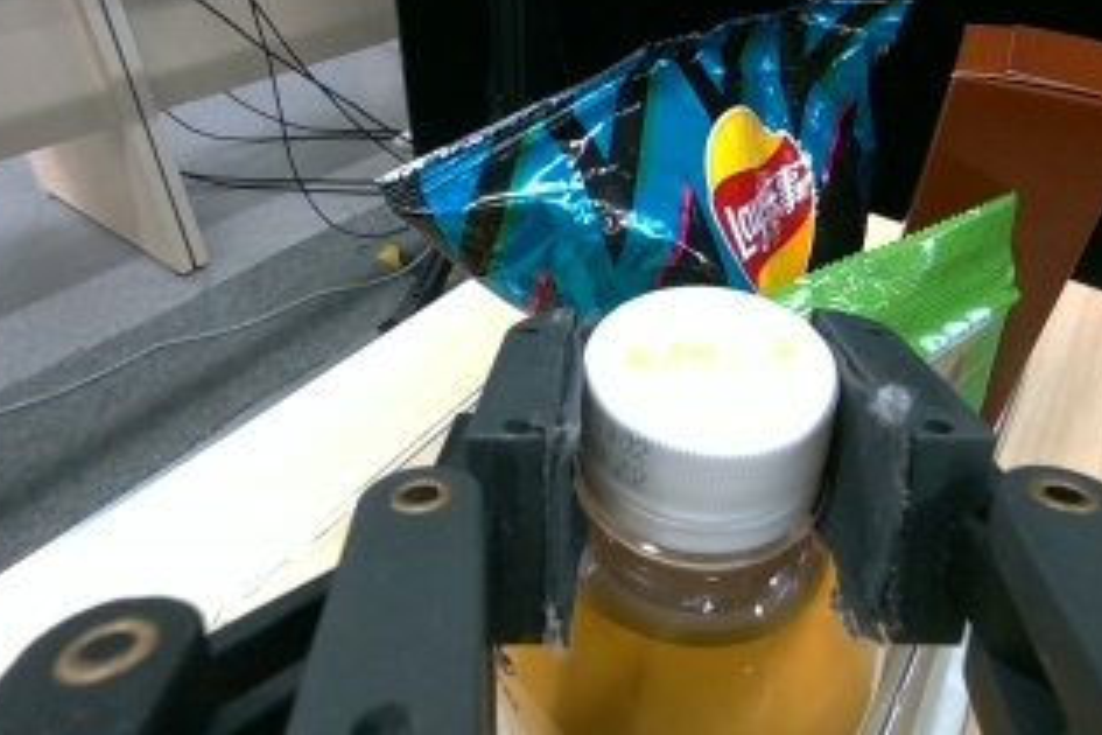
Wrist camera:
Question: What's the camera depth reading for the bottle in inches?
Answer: 3.4 inches

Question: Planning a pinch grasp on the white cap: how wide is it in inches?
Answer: 1.1 inches

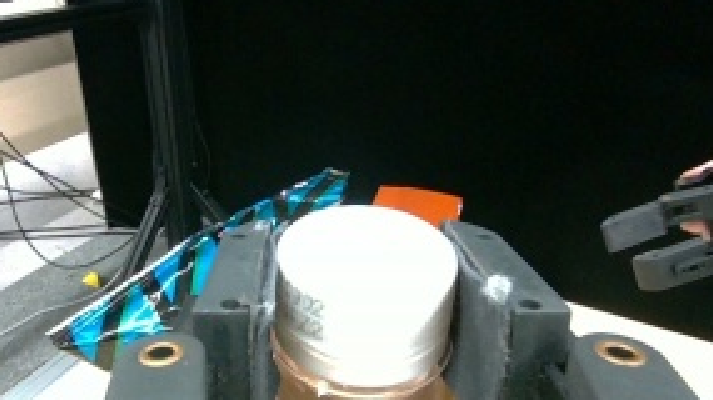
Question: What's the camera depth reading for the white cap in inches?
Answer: 3.3 inches

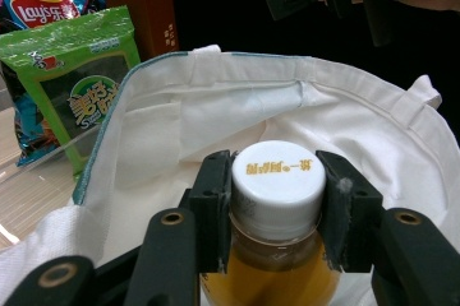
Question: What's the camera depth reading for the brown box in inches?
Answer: 10.9 inches

